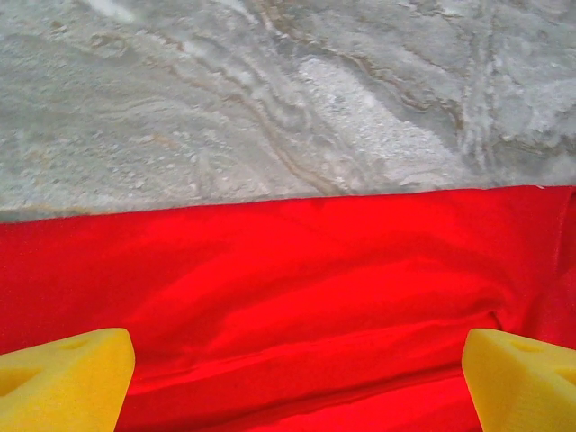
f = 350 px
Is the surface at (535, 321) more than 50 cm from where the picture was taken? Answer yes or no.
no
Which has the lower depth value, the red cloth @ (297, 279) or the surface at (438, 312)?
the red cloth @ (297, 279)
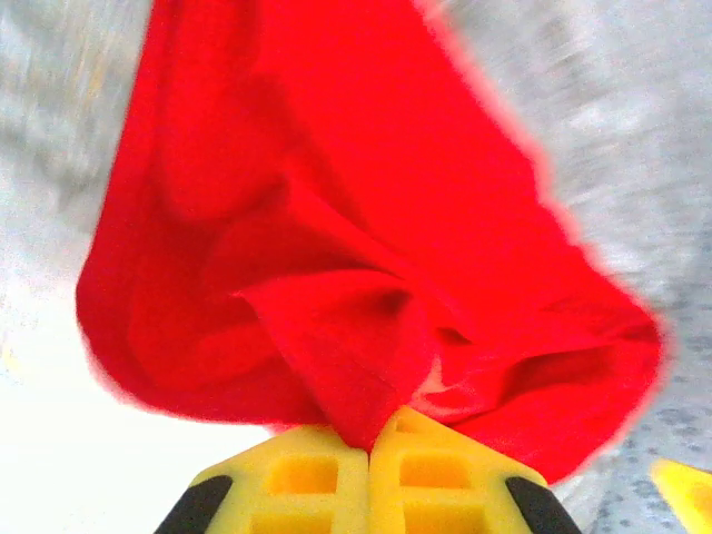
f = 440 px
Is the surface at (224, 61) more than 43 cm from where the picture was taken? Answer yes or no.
no
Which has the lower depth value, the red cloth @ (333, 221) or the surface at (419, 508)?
the surface at (419, 508)
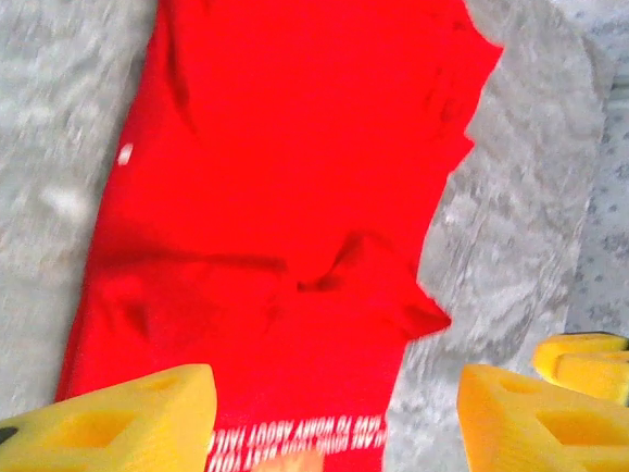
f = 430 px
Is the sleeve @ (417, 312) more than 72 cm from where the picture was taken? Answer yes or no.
no
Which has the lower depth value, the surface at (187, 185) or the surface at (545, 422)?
the surface at (545, 422)
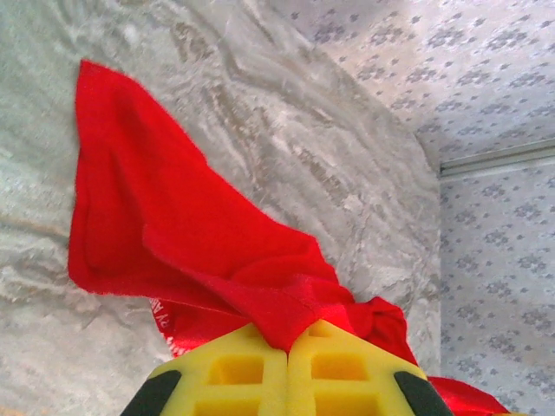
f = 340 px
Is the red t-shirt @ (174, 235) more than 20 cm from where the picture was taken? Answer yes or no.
yes
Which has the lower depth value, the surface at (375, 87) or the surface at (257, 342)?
the surface at (257, 342)
